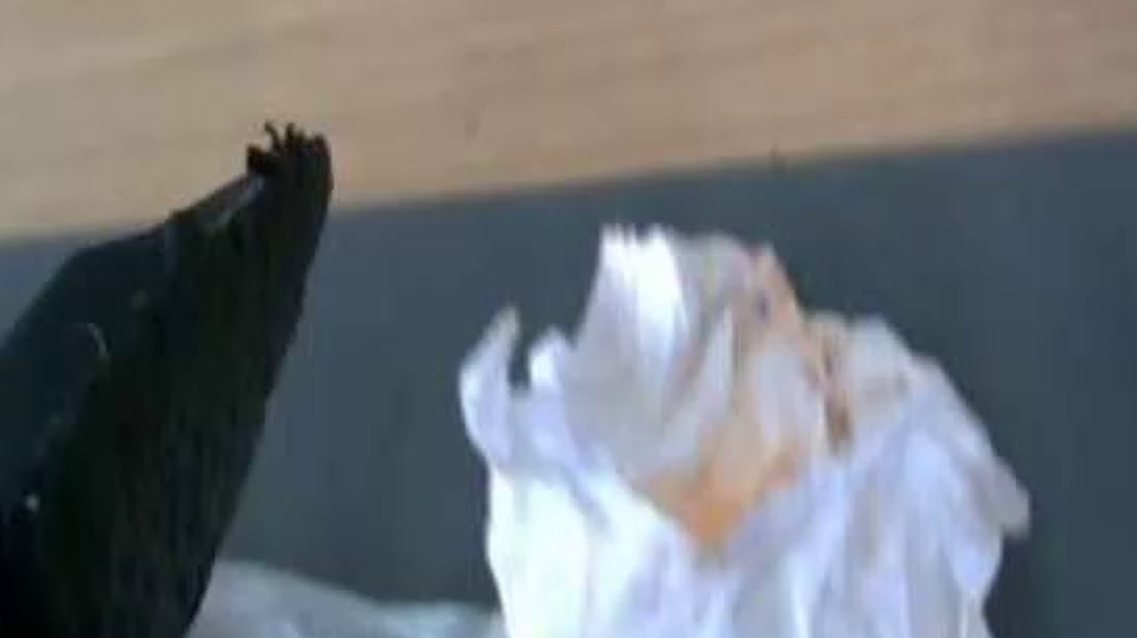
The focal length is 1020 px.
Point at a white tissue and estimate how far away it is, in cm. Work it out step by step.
Pixel: (752, 503)
Endpoints: (493, 568), (1011, 476)
Size in pixels = sqrt((1011 - 493)^2 + (568 - 476)^2) = 526 px
Real size ≈ 8.3 cm
Distance = focal length * real size / size in pixels = 1020 * 8.3 / 526 = 16.1 cm
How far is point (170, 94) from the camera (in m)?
0.260
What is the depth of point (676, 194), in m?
0.228
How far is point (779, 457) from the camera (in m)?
0.154
